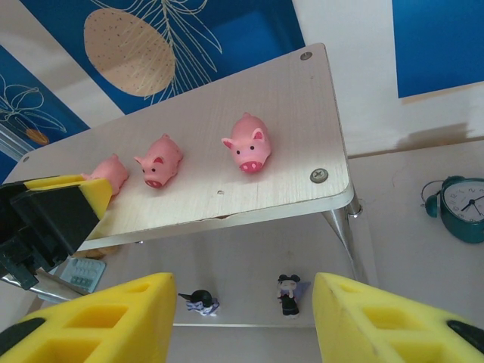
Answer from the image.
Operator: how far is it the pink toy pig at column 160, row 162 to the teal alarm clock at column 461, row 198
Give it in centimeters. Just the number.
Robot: 44.5
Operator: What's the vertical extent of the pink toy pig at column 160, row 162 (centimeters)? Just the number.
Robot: 2.7
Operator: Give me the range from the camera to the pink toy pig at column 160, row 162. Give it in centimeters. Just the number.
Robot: 25.9
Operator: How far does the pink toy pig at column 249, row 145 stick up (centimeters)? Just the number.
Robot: 2.8
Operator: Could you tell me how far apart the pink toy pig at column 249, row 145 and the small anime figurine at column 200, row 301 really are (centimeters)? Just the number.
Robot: 32.1
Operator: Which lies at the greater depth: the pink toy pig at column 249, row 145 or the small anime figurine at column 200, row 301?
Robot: small anime figurine
